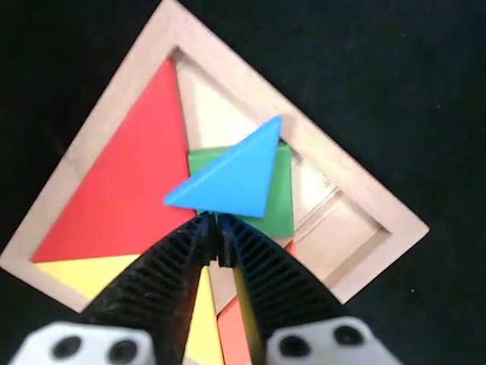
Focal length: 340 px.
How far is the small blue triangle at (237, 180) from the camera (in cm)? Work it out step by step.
Actual size ~ 2.7 cm
Endpoints: (220, 157), (263, 216)
Size in the image = sqrt((263 - 220)**2 + (216 - 157)**2) = 73 px
Depth = focal length * actual size / size in the image = 340 * 2.7 / 73 = 12.6 cm
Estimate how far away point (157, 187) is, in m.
0.13
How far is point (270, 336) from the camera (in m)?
0.08
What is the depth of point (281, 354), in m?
0.07
